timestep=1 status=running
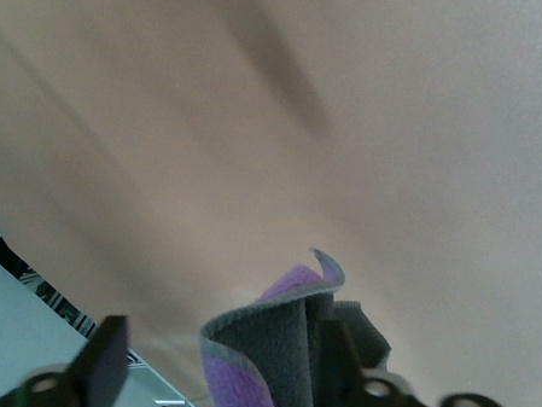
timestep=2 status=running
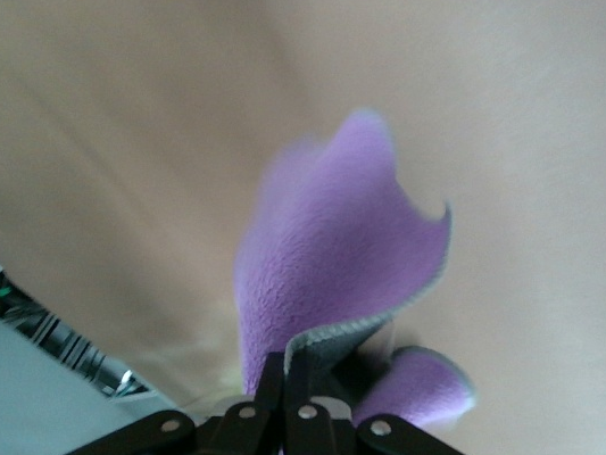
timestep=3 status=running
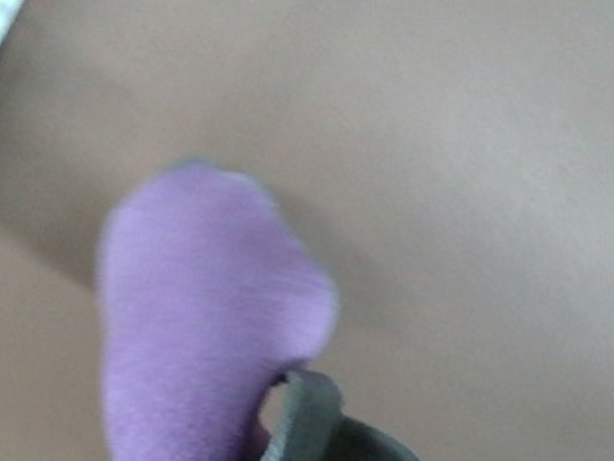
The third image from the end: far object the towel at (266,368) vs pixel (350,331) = pixel (350,331)
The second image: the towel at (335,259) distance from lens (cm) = 19.4
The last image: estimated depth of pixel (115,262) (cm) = 26.7
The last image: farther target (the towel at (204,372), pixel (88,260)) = pixel (88,260)
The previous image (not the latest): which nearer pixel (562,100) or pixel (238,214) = pixel (562,100)
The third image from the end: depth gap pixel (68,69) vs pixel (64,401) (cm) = 32.2
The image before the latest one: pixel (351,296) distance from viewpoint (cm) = 18.0
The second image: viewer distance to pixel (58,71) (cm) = 49.1
